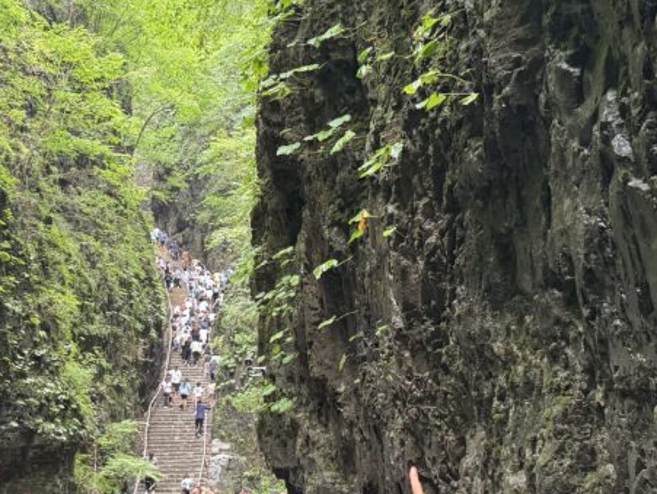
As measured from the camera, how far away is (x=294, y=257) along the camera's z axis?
11.8 m

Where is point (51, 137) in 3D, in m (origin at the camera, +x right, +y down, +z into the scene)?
(-7.34, -2.90, 26.25)

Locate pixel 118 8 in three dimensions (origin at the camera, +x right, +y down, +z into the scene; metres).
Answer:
(-6.95, -7.91, 32.99)

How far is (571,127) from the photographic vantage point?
5.34m

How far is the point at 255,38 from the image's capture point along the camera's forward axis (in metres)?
19.0

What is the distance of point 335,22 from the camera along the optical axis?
9911 millimetres

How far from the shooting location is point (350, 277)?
9.91m

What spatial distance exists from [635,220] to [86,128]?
2438 cm

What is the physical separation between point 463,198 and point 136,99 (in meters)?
33.1

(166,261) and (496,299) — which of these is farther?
(166,261)

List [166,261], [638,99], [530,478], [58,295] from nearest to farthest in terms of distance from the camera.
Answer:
[638,99]
[530,478]
[58,295]
[166,261]

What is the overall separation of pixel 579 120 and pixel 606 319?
101 cm

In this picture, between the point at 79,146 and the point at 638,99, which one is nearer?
the point at 638,99

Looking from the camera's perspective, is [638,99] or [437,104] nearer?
[638,99]

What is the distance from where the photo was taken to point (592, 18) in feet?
17.0

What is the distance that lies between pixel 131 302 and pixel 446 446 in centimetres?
2649

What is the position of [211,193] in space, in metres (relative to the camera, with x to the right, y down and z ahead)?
(-5.54, -2.55, 47.61)

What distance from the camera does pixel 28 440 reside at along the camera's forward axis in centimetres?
2279

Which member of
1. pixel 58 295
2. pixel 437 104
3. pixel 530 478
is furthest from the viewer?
pixel 58 295

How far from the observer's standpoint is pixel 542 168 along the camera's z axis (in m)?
6.06

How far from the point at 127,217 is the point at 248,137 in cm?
707

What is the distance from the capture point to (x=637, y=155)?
459cm

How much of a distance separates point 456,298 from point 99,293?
23.9 metres
